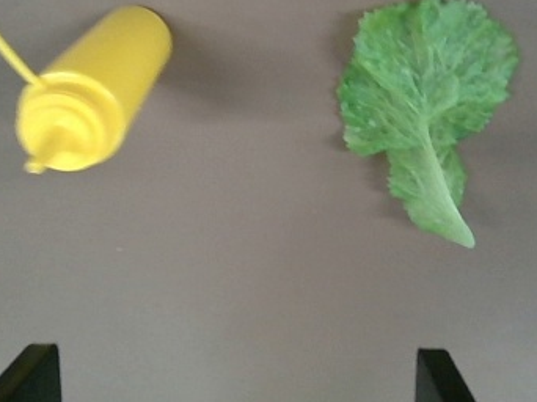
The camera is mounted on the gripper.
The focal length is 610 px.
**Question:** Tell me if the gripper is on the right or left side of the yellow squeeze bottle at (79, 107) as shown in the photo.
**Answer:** right

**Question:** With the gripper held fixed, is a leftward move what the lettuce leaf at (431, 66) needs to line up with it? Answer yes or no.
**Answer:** Yes.

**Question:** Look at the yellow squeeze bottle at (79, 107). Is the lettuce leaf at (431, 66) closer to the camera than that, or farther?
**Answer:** farther

